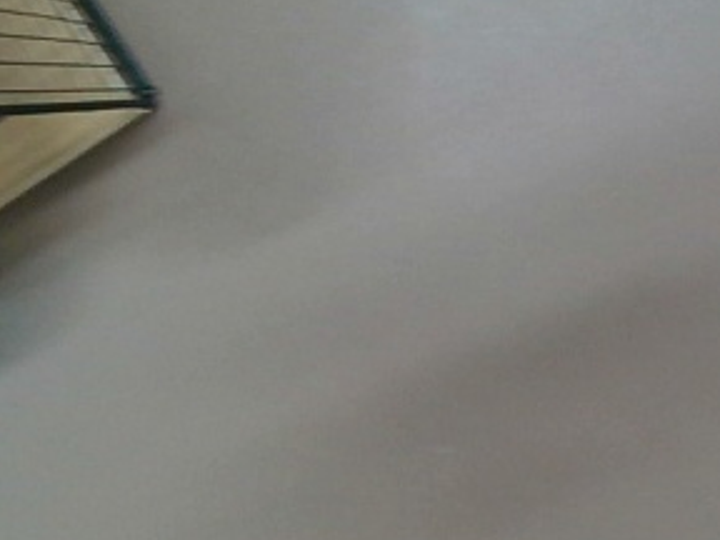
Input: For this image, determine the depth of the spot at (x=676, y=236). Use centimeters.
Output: 48.6 cm.
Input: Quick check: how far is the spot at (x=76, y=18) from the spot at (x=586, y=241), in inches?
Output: Roughly 11.1 in.
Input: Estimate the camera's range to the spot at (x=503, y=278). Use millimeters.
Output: 511 mm.
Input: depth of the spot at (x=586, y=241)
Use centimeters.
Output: Its depth is about 49.7 cm.
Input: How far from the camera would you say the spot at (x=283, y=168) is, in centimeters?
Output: Estimated at 52.5 cm.
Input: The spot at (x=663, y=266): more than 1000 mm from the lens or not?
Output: No
